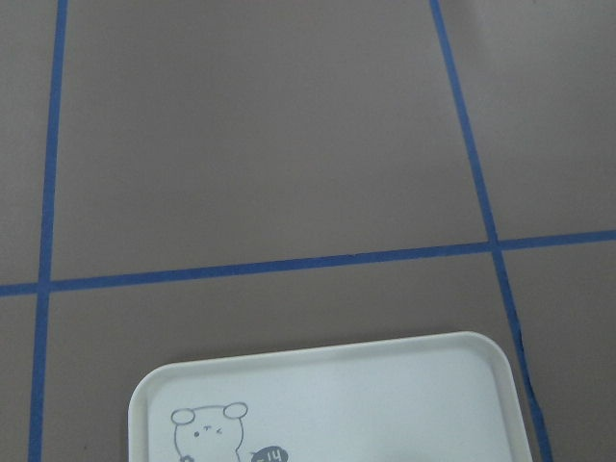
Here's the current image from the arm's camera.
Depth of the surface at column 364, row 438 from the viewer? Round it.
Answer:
36 centimetres
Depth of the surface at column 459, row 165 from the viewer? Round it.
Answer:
44 centimetres
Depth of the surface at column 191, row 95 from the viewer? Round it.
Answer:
44 centimetres
